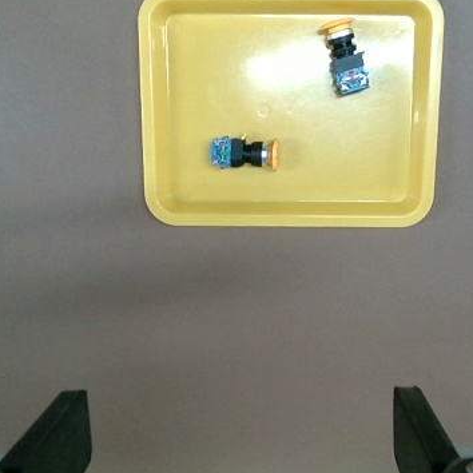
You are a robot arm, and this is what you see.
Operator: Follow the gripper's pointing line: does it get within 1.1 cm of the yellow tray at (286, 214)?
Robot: No
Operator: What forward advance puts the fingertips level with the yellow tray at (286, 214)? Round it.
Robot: 0.44 m
